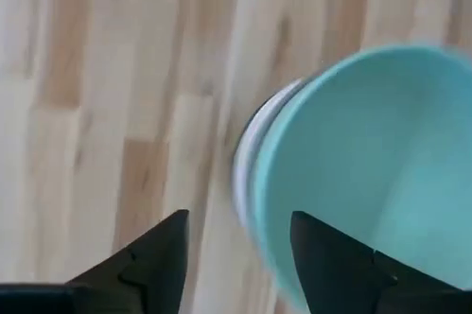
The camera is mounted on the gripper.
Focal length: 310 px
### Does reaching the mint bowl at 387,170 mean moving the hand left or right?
Right

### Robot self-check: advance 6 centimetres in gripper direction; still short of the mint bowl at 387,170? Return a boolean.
True

